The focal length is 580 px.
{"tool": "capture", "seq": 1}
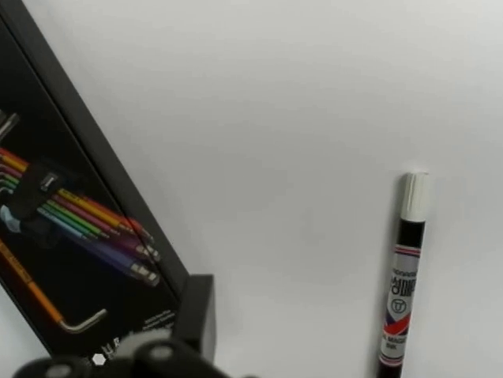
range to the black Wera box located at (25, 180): 33.9 centimeters
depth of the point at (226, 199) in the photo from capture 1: 36.3 centimeters
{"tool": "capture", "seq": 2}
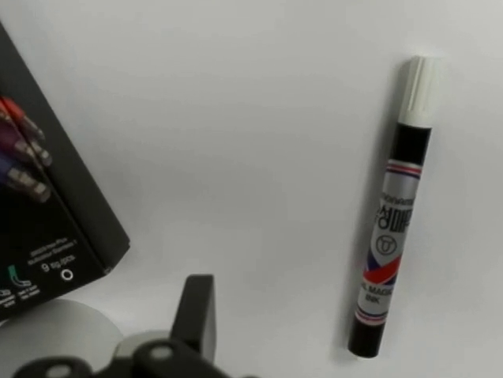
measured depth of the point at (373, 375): 29.8 centimeters
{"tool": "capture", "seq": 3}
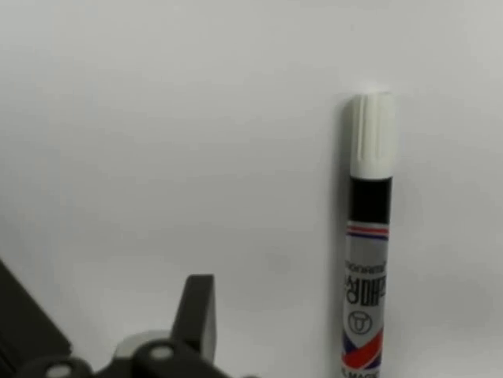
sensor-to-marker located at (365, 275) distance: 20.7 centimeters
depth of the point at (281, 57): 20.5 centimeters
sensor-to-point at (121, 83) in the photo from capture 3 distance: 21.3 centimeters
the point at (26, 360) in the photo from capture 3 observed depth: 21.6 centimeters
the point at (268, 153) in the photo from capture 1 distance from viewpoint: 35.4 centimeters
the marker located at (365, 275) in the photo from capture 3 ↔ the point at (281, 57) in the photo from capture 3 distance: 8.3 centimeters
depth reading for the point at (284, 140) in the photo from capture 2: 26.3 centimeters
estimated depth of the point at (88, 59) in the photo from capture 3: 21.2 centimeters
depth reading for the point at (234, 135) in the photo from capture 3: 21.3 centimeters
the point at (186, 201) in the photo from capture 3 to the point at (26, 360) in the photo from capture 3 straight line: 8.4 centimeters
